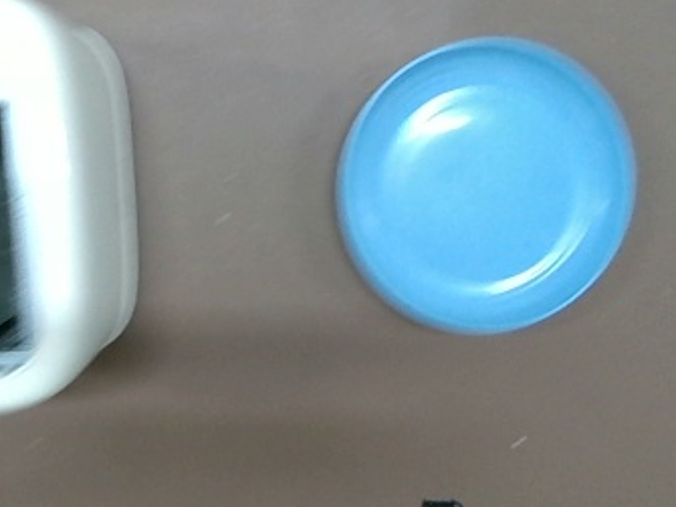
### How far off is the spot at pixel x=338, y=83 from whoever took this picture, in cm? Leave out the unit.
54.6

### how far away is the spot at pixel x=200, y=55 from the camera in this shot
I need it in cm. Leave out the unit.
53.3

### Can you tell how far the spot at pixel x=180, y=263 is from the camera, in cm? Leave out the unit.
54.9

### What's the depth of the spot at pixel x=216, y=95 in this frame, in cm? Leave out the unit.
53.7

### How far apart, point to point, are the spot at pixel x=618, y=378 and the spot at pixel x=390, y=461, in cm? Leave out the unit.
17.5

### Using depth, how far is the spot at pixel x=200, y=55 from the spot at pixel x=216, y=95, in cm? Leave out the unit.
3.0

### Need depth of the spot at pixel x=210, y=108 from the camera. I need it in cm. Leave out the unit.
53.8

